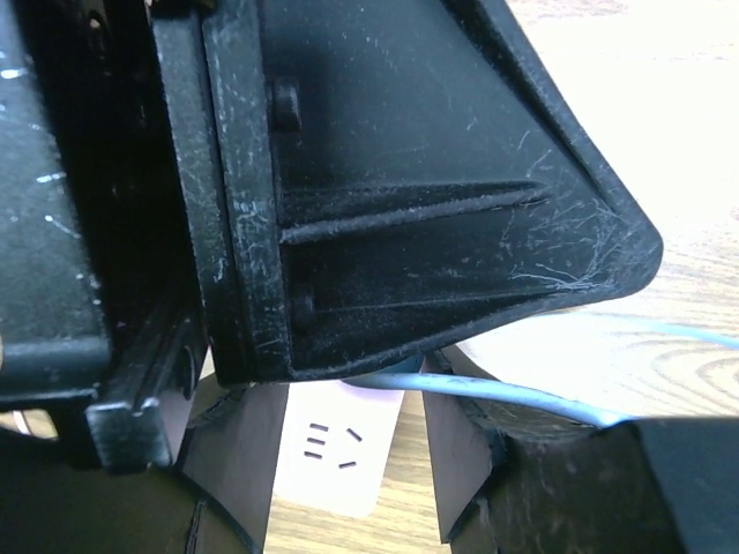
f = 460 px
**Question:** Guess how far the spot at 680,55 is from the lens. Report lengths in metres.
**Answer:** Approximately 0.170m

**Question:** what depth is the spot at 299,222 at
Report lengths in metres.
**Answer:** Approximately 0.062m

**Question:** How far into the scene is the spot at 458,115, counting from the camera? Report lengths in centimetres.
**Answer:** Approximately 6.8cm

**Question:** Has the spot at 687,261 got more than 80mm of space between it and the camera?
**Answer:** Yep

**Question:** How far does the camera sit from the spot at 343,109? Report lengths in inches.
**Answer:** Approximately 2.5in

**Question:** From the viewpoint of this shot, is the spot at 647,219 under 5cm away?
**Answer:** Nope

